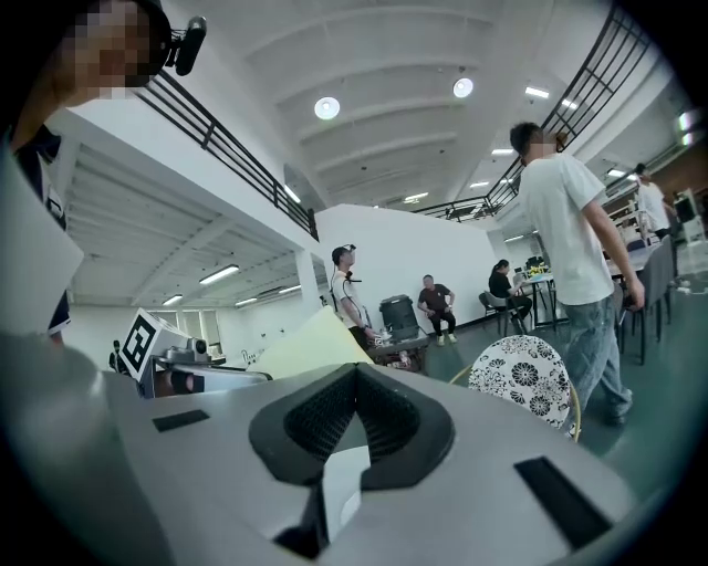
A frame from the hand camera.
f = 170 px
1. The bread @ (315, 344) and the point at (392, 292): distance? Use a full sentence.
Between the bread @ (315, 344) and the point at (392, 292), the distance is 316 cm.
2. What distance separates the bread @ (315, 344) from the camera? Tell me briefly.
The bread @ (315, 344) lies at roughly 17 cm from the camera.
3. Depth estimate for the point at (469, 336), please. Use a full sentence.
The point at (469, 336) lies at roughly 262 cm from the camera.
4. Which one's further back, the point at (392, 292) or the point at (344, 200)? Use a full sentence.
Comparing the point at (392, 292) with the point at (344, 200), the object at greater depth is the point at (344, 200).
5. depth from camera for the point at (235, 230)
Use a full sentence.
The range from the camera to the point at (235, 230) is 223 cm.
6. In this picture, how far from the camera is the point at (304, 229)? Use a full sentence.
The distance from the camera to the point at (304, 229) is 352 cm.
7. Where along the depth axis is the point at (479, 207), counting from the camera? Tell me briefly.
The camera depth at the point at (479, 207) is 475 cm.
